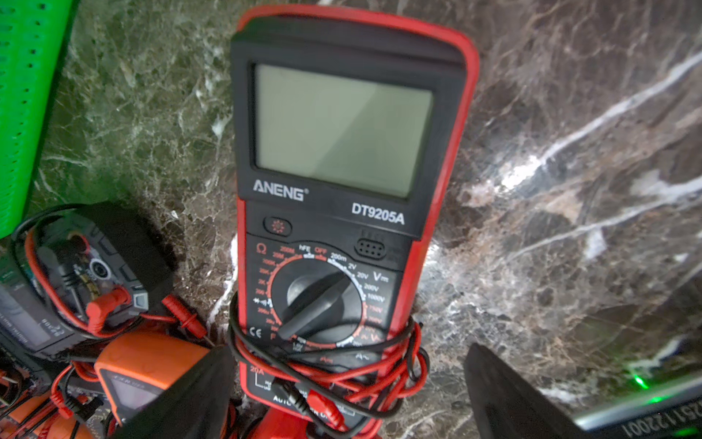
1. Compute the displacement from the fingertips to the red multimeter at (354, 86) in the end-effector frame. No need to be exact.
Right 0 centimeters, up 9 centimeters, forward 2 centimeters
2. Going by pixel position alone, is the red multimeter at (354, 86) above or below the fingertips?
Above
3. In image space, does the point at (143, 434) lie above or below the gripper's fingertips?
Below
